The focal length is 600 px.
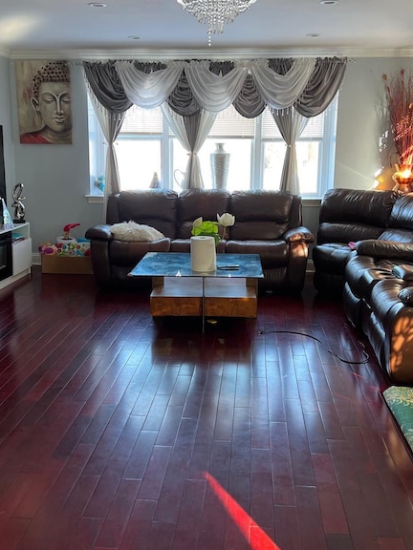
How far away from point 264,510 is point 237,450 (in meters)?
0.50

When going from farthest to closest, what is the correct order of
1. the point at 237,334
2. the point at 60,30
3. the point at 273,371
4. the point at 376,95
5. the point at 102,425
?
the point at 376,95, the point at 60,30, the point at 237,334, the point at 273,371, the point at 102,425

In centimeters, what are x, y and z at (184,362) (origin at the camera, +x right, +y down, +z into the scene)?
(-15, 60, 410)

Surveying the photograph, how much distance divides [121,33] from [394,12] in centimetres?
260

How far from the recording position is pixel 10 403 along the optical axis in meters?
3.43

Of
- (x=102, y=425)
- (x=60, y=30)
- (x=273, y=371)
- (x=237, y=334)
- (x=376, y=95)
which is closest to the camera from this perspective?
(x=102, y=425)

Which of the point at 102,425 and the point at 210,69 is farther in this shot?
the point at 210,69

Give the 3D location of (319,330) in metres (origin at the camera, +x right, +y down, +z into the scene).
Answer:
(0.92, 0.46, 4.87)

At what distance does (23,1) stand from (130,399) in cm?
316

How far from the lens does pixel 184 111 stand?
6.79m

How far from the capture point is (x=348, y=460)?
112 inches

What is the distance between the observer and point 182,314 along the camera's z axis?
15.8ft

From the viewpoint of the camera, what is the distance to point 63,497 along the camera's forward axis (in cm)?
251

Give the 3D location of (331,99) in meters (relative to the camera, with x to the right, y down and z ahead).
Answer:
(1.40, -1.97, 6.64)

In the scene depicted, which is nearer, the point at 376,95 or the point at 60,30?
the point at 60,30

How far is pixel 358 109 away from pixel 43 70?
3.66 meters

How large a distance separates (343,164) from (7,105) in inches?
156

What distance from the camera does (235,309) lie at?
4.80m

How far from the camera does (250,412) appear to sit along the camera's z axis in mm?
3336

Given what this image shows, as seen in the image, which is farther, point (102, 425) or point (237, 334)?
point (237, 334)

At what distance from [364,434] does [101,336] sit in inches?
90.2

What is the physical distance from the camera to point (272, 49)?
21.6 feet

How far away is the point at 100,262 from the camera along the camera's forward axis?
6.02 metres
